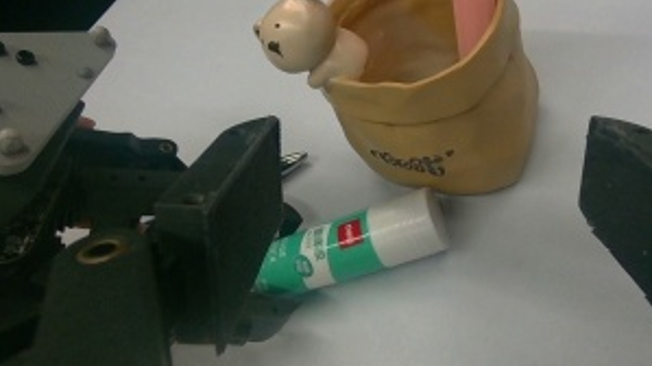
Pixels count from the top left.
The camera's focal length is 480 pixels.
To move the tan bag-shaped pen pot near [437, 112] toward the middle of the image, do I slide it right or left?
left
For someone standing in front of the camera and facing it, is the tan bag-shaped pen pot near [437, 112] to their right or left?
left
